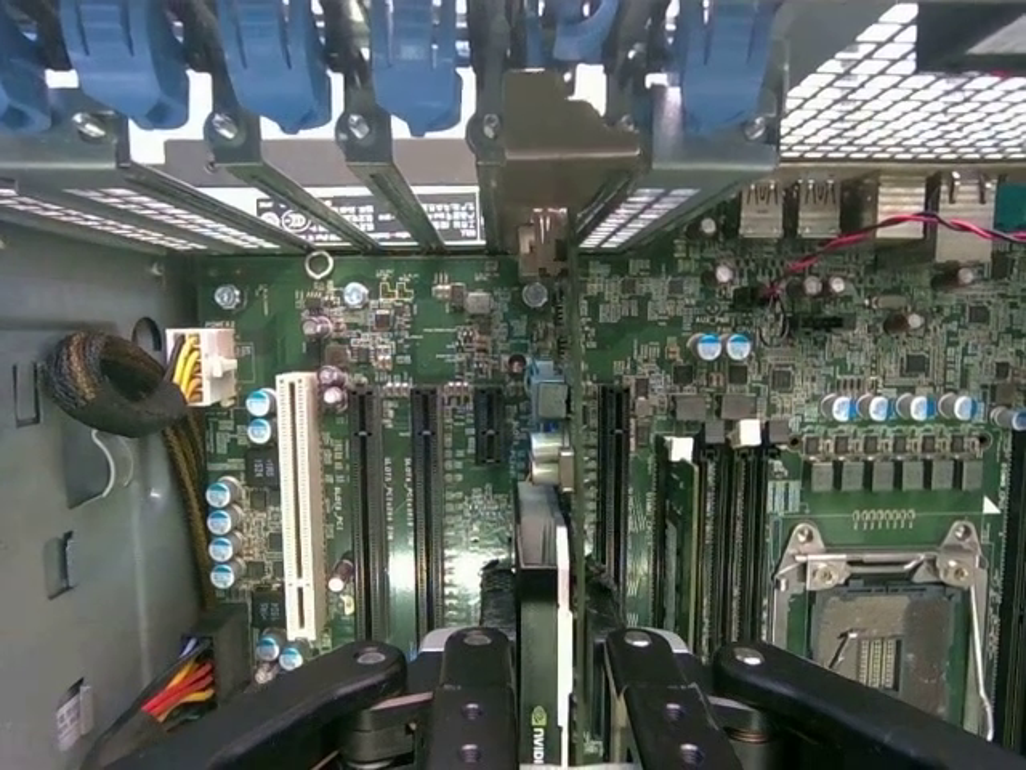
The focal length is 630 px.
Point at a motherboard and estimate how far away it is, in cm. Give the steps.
Location: (778, 466)
Endpoints: (209, 451), (1004, 490)
Size in the image = sqrt((1004 - 209)^2 + (490 - 451)^2) = 796 px
Physical size: about 27.2 cm
Distance from the camera = focal length * physical size / size in the image = 630 * 27.2 / 796 = 21.5 cm
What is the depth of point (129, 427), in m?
0.153
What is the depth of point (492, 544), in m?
0.214
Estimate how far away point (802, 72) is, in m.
0.110
